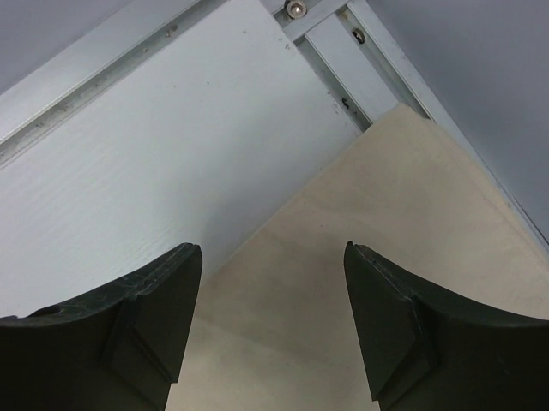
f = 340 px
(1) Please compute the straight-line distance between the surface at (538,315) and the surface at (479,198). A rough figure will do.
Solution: The real-world distance between the surface at (538,315) and the surface at (479,198) is approximately 70 millimeters.
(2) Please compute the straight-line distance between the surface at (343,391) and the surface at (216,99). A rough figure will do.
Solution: The real-world distance between the surface at (343,391) and the surface at (216,99) is approximately 159 millimeters.
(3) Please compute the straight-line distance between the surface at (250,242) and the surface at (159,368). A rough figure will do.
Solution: The real-world distance between the surface at (250,242) and the surface at (159,368) is approximately 76 millimeters.
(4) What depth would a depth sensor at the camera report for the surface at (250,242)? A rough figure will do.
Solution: The depth of the surface at (250,242) is 166 millimeters.
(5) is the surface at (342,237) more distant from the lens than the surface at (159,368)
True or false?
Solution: true
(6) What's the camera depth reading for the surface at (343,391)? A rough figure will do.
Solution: The distance from the camera to the surface at (343,391) is 168 millimeters.
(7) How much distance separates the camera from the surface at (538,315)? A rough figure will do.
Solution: From where the picture was taken, the surface at (538,315) is about 175 millimeters away.
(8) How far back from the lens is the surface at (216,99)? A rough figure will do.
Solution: Relative to the camera, the surface at (216,99) sits at a depth of 166 millimeters.
